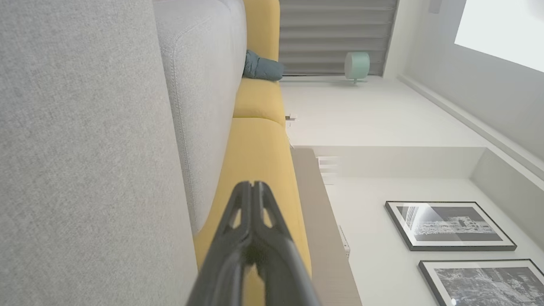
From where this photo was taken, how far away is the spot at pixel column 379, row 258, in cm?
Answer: It's 162.2 centimeters away.
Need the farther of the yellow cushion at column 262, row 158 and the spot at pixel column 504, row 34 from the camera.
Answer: It's the spot at pixel column 504, row 34.
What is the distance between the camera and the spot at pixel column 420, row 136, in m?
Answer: Its depth is about 2.344 meters.
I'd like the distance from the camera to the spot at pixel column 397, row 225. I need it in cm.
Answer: The depth is 186.0 centimeters.
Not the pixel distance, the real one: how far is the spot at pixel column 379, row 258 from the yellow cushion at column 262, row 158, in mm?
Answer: That's roughly 903 millimeters.
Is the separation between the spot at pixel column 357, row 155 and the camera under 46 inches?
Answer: nope
